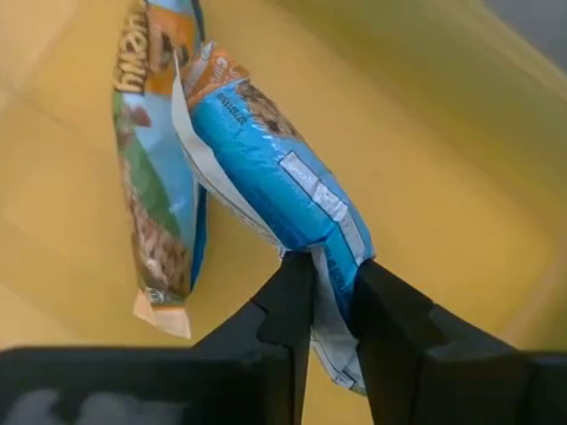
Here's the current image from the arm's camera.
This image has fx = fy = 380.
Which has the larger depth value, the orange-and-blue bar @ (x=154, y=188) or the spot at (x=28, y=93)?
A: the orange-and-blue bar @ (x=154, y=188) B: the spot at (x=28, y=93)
B: the spot at (x=28, y=93)
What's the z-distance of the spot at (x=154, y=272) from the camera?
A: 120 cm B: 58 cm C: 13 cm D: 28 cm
C: 13 cm
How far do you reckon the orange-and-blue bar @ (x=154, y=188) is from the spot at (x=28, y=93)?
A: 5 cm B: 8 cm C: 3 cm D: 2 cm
B: 8 cm
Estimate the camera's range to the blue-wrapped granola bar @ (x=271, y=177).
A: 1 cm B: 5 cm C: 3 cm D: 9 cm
D: 9 cm
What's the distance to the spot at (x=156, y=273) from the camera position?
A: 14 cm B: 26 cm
A: 14 cm
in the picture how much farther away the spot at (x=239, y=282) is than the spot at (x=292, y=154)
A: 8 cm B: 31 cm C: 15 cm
A: 8 cm
